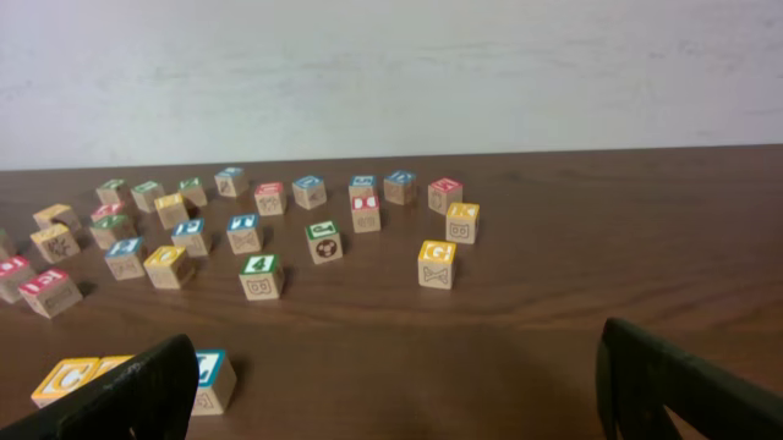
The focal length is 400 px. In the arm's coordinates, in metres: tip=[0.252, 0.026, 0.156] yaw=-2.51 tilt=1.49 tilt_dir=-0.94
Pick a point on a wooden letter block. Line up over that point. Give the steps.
Wooden letter block: pixel (438, 251)
Going straight down, the gripper lands: below the image
Error right in the image ≈ 0.036 m
Error up in the image ≈ 0.227 m
Image right, in the arm's axes = (cos(yaw), sin(yaw)) = (cos(-2.51), sin(-2.51)) = (-0.807, -0.590)
Image up, in the arm's axes = (-sin(yaw), cos(yaw)) = (0.590, -0.807)
Move = error right × image right + error up × image up = 0.036 × (-0.807, -0.590) + 0.227 × (0.590, -0.807) = (0.105, -0.204) m
New position = tip + move = (0.252, 0.026) + (0.105, -0.204) = (0.357, -0.178) m
Length of the move = √(0.105² + (-0.204)²) = 0.229 m
Lined up before the move (within 0.02 m)? 0.229 ≥ 0.02, so no
